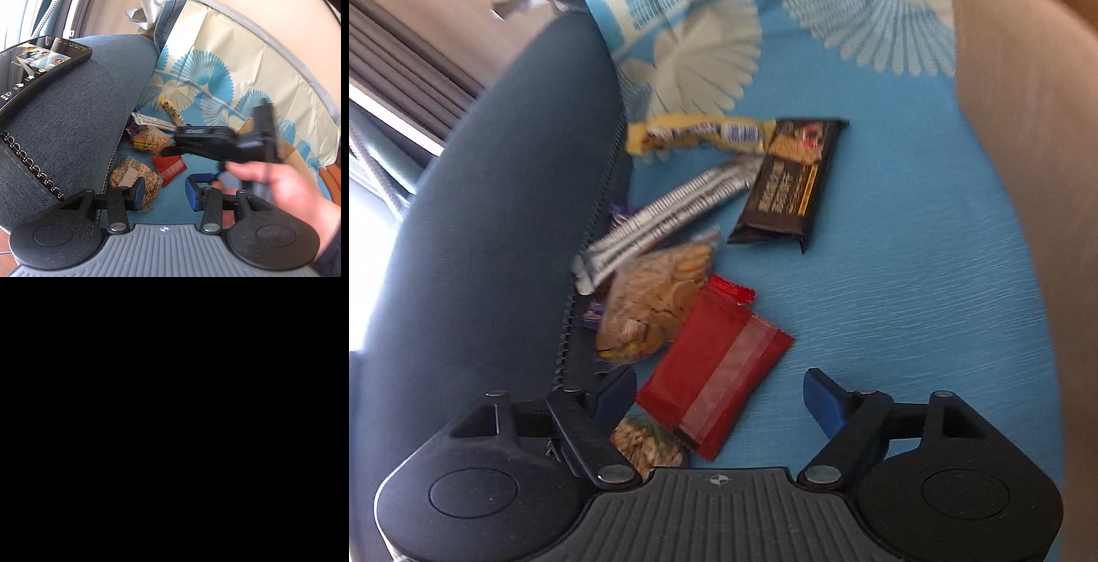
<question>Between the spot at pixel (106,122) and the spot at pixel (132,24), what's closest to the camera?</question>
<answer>spot at pixel (106,122)</answer>
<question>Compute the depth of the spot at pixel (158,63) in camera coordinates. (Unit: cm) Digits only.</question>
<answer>49.5</answer>
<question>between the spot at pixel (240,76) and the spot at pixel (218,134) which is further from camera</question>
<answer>spot at pixel (240,76)</answer>
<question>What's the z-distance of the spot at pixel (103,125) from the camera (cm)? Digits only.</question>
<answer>13.9</answer>
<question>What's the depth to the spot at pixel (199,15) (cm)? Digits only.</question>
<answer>46.5</answer>
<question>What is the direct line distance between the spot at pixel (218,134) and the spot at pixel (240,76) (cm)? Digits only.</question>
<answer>51.5</answer>
